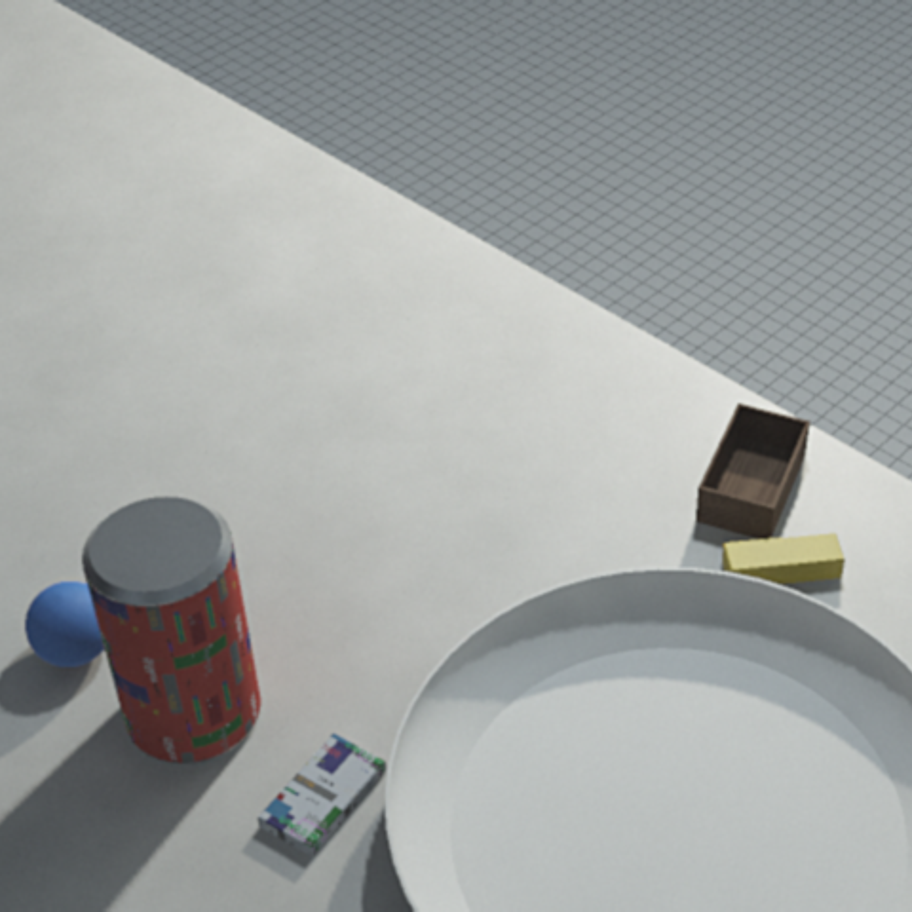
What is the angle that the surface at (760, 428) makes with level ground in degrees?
90 degrees
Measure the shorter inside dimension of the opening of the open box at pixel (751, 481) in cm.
3.9 centimeters
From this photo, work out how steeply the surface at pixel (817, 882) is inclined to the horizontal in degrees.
0 degrees
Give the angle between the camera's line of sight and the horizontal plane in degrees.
44 degrees
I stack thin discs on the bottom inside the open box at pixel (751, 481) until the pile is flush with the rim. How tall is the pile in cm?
2.4 centimeters
